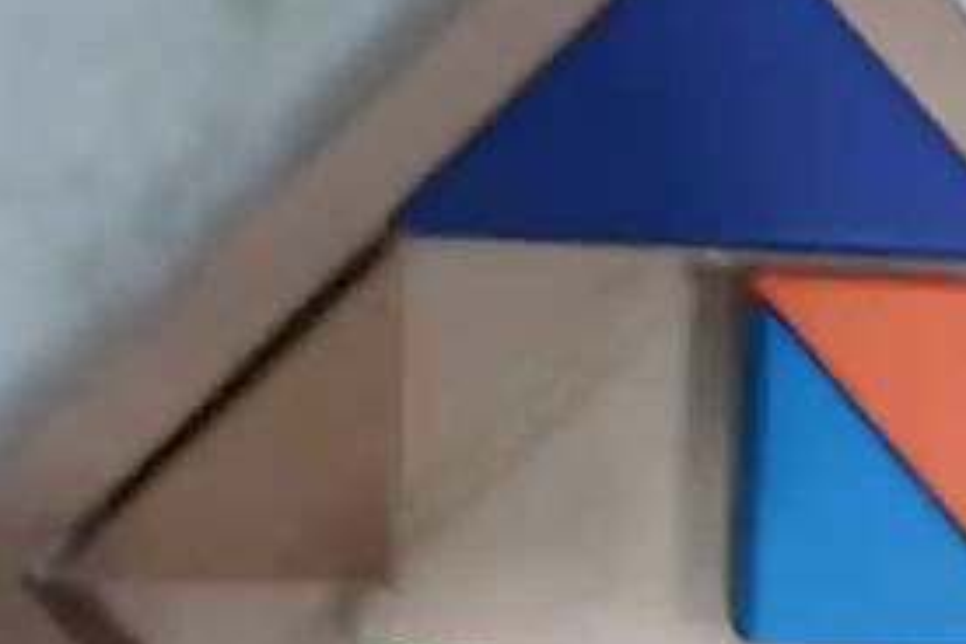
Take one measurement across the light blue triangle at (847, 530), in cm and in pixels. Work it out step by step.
True span ≈ 2.6 cm
Endpoints: (736, 625), (915, 474)
Span in pixels = √((915 - 736)² + (625 - 474)²) = 234 px
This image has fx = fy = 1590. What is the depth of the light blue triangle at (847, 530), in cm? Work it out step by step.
Depth = focal length × true span / span in pixels = 1590 × 2.6 / 234 = 17.7 cm
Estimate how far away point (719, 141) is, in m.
0.171
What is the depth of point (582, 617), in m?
0.181
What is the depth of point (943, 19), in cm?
17.2
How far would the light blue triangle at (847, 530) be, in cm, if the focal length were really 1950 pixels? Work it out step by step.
Depth = focal length × true span / span in pixels = 1950 × 2.6 / 234 = 21.7 cm
